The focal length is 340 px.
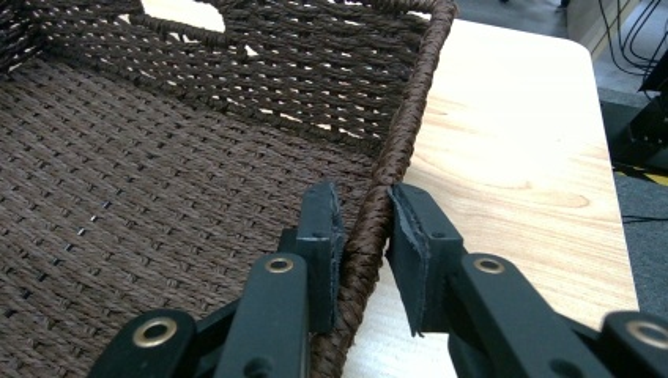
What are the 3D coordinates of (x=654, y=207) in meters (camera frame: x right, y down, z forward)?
(0.954, 0.055, 1.011)

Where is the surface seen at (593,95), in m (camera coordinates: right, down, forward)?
(0.254, -0.092, 0.333)

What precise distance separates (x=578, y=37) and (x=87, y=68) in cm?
172.3

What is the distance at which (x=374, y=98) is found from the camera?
215 millimetres

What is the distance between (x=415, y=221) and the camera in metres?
0.08

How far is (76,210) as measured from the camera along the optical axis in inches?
8.66

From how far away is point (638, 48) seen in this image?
127.1 centimetres

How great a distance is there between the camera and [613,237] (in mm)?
240

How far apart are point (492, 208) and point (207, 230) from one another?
0.20 meters

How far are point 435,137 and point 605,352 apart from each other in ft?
0.83

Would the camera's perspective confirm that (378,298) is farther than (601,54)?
No

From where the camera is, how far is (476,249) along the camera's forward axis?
0.23 metres

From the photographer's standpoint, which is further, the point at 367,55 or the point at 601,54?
the point at 601,54

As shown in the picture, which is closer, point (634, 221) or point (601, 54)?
point (634, 221)

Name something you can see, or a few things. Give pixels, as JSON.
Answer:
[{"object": "basket", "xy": [393, 145]}]

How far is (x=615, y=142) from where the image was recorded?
3.670 ft

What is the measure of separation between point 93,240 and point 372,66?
19.9cm

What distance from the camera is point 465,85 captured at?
33.8cm
